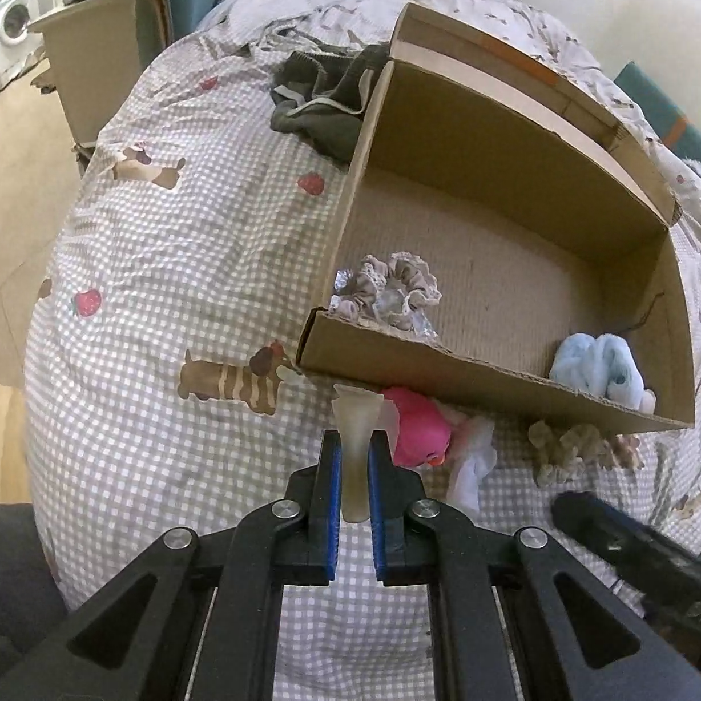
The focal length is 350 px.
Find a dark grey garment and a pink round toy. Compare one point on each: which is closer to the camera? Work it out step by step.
Dark grey garment: pixel (330, 96), depth ≈ 27.7 cm
Pink round toy: pixel (425, 431), depth ≈ 17.7 cm
Comparison: 17.7 < 27.7
Closer: pink round toy
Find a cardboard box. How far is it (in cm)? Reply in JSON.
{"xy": [539, 241], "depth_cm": 29.1}
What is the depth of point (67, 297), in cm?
18.8
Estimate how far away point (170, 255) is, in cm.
21.4
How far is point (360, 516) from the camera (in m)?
0.12
